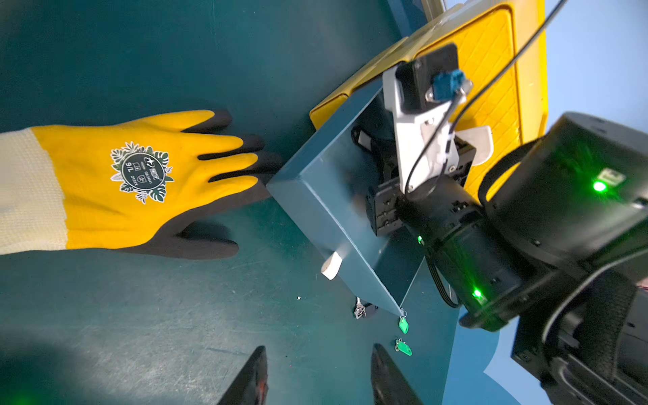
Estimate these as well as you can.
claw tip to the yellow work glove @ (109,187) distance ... 178 millimeters
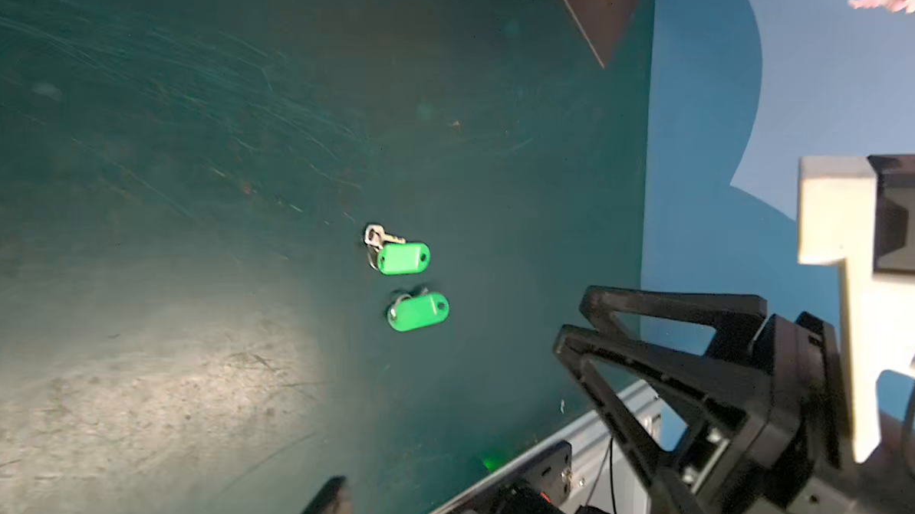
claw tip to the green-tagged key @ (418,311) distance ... 332 millimeters
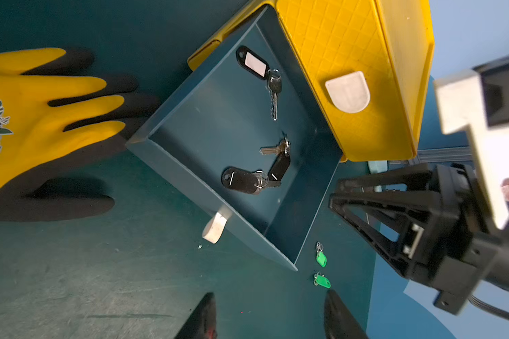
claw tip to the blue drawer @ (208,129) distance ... 152 millimeters
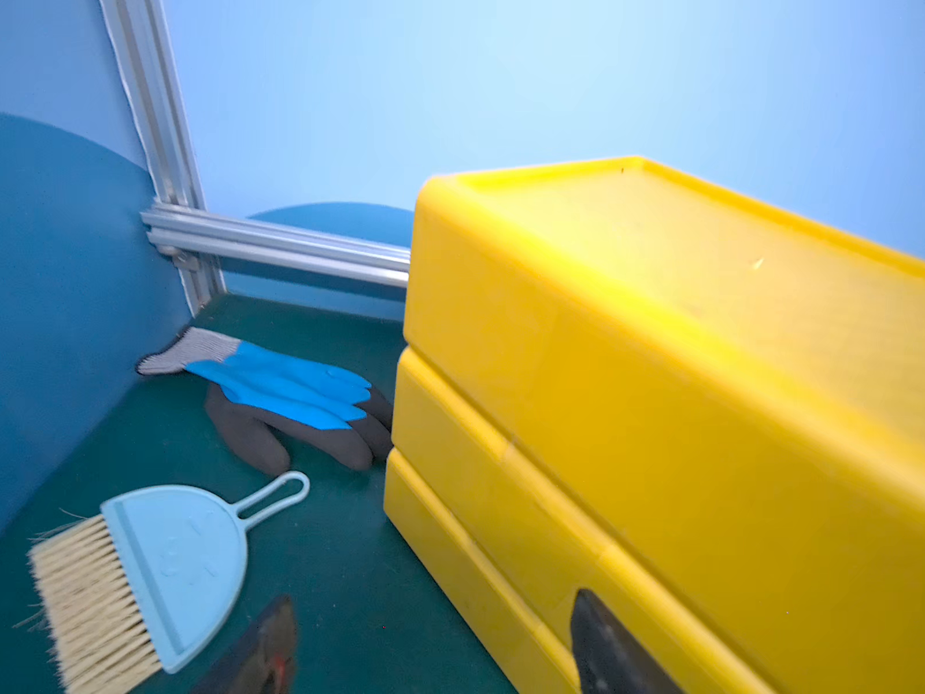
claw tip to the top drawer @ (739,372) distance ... 90 millimeters
